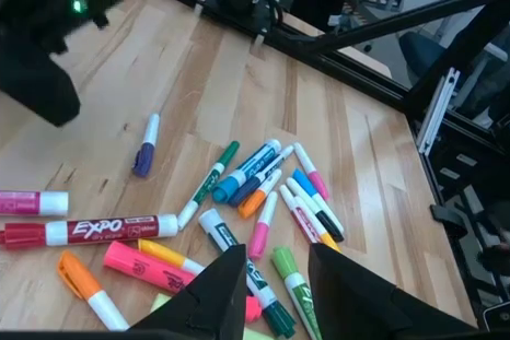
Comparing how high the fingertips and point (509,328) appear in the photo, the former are higher.
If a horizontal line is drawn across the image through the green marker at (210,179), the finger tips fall below it.
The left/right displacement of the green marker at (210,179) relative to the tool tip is 5 cm to the left.
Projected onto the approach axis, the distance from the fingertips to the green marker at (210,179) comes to 23 cm.
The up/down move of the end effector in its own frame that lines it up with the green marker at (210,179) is 4 cm down.
